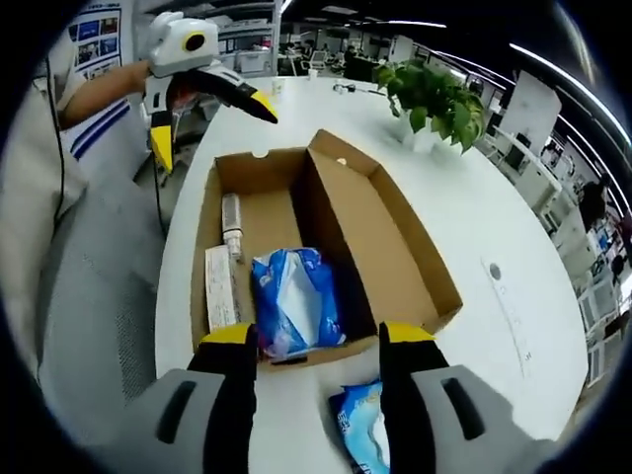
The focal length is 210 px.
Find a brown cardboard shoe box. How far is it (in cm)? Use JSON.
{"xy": [395, 227], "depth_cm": 32.6}
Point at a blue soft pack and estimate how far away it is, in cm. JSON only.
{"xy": [296, 300], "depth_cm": 19.8}
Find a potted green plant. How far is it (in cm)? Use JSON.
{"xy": [434, 94], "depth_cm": 38.1}
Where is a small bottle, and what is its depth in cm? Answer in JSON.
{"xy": [232, 227], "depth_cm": 27.7}
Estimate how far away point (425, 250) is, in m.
0.28
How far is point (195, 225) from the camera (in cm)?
30.9
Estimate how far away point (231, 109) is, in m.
0.68
